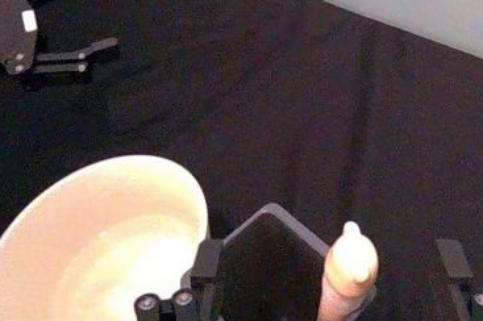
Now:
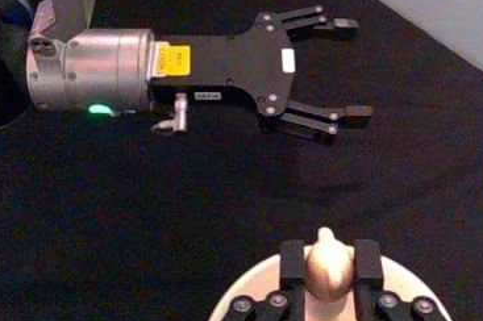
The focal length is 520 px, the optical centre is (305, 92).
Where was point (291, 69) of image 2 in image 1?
[33, 27]
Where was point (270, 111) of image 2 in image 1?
[19, 69]
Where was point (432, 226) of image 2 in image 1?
[228, 124]
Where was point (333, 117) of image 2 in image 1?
[81, 57]
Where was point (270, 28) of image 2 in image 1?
out of view
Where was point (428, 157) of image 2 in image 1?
[224, 69]
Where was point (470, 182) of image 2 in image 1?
[261, 77]
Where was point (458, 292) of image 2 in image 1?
[254, 162]
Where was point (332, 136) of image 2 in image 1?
[84, 73]
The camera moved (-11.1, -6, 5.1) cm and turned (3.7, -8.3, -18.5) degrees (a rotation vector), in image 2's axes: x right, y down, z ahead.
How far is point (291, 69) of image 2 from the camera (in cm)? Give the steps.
Match in image 1: (33, 27)
Lens distortion: small
With the camera's turn undone = (33, 27) rotated by (-3.7, 8.3, 18.5) degrees = (150, -2)
Parallax in x = 150 - 291 = -141 px
Pixels from centre = 150 - 305 = -155 px
Depth = (focal length × move right - pixels from centre × move ahead) / parallax = (520 × (-11.1) - (-155) × 5.1) / (-141) = (-5772 - (-790.5)) / (-141) = -4981.5 / (-141) = 35.3 cm
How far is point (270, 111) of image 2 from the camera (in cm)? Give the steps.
Match in image 1: (19, 69)
Lens distortion: small
With the camera's turn undone = (19, 69) rotated by (-3.7, 8.3, 18.5) degrees = (126, 31)
Parallax in x = 126 - 270 = -144 px
Pixels from centre = 126 - 305 = -179 px
Depth = (focal length × move right - pixels from centre × move ahead) / parallax = (520 × (-11.1) - (-179) × 5.1) / (-144) = (-5772 - (-912.9)) / (-144) = -4859.1 / (-144) = 33.7 cm
